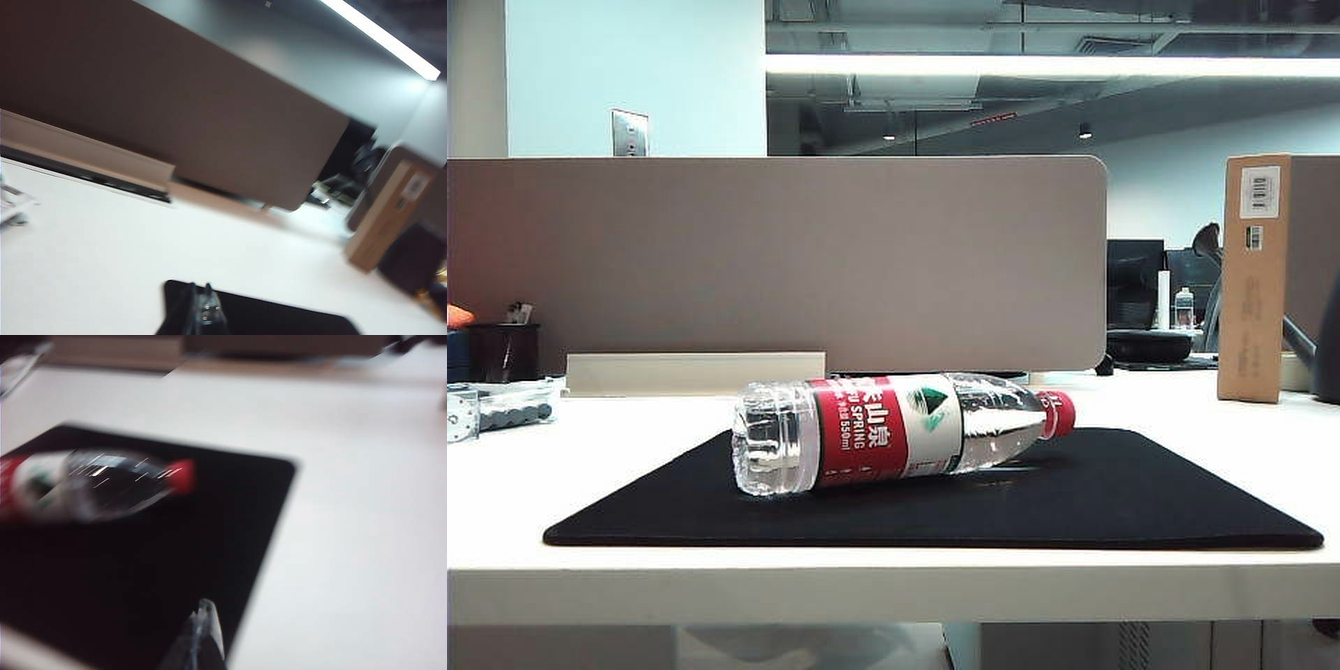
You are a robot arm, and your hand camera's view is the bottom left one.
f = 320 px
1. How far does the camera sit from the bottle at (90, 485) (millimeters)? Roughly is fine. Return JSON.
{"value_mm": 260}
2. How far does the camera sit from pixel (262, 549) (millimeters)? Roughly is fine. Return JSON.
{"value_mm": 261}
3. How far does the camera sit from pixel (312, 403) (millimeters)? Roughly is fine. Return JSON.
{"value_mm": 505}
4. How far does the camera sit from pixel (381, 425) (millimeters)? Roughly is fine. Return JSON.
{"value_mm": 436}
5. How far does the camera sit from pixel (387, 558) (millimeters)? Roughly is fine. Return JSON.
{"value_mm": 251}
